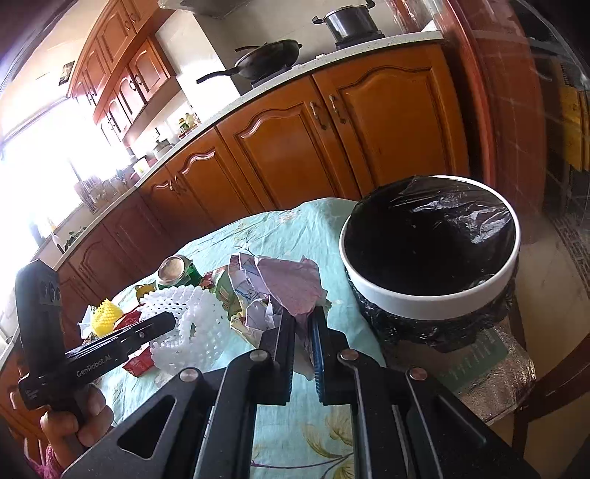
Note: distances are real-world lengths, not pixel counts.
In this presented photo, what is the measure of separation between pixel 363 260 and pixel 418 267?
0.299 feet

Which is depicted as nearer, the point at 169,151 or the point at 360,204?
the point at 360,204

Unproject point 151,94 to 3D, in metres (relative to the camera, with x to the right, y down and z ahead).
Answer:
(-0.972, -1.040, 0.964)

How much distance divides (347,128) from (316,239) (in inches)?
22.26

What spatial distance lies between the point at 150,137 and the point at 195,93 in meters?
0.985

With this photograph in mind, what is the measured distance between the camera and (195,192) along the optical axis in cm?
110.8

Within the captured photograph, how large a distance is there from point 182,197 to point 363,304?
4.168 ft

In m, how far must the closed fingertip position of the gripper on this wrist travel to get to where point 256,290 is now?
0.032

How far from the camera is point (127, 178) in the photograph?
57.01 inches

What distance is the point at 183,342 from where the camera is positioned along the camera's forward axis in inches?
6.12

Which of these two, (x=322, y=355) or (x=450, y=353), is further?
(x=450, y=353)

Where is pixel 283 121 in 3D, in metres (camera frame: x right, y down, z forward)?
(-0.061, -0.480, 0.729)

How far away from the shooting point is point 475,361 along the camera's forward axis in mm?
141

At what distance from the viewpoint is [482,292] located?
0.128 m

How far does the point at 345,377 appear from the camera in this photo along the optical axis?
7.1cm

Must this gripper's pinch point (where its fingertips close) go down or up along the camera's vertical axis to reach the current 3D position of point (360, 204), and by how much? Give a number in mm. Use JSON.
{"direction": "up", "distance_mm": 98}

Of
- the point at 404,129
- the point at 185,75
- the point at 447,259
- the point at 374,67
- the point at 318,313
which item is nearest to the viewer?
the point at 318,313

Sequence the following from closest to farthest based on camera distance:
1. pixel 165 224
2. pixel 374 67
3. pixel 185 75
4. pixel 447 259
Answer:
pixel 447 259 < pixel 374 67 < pixel 185 75 < pixel 165 224

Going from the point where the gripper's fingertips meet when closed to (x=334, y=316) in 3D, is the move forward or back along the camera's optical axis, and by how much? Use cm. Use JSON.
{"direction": "forward", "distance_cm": 7.9}

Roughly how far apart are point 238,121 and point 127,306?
76.1 cm

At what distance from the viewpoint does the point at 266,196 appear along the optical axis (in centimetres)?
100.2

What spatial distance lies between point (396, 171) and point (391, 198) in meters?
0.557

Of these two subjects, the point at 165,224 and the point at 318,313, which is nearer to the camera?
the point at 318,313

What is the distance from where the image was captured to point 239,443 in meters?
0.040

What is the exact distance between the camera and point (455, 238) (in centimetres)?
23.8

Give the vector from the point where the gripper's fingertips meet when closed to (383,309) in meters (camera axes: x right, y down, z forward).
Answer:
(0.073, 0.013, 0.059)

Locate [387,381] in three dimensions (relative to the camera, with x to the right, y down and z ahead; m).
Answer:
(0.031, 0.046, 0.068)
